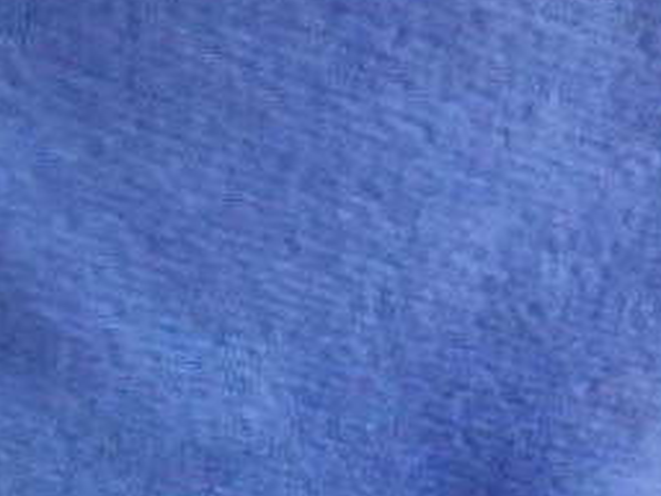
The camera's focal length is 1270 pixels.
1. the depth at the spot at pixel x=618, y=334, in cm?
11.0 centimetres
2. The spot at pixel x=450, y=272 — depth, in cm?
10.8 centimetres
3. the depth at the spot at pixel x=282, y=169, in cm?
10.4 centimetres
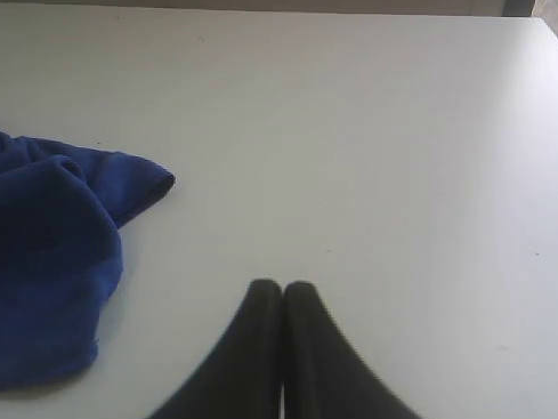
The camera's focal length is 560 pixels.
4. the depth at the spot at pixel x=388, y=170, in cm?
41.6 centimetres
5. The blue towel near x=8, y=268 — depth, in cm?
32.8 centimetres
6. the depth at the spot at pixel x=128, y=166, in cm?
39.2 centimetres
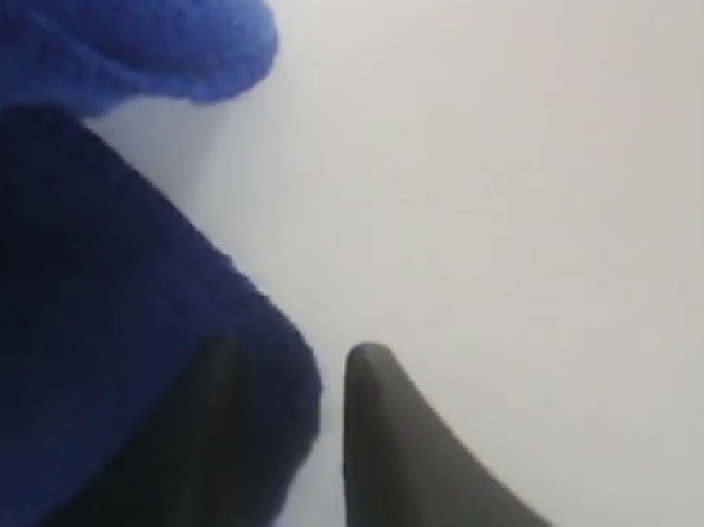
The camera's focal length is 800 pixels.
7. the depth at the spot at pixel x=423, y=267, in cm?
14.6 centimetres
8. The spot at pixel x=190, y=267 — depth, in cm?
12.6 centimetres
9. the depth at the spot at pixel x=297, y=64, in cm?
14.4 centimetres
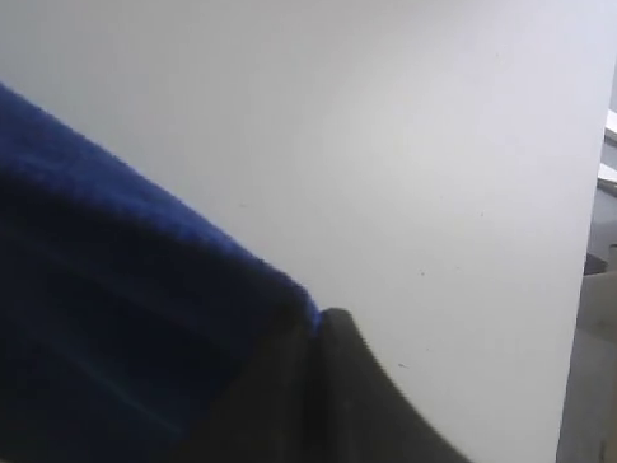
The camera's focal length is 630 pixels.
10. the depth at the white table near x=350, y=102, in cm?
43.2 centimetres
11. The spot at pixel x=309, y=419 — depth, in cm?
10.3 centimetres
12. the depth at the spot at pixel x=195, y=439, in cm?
7.5 centimetres
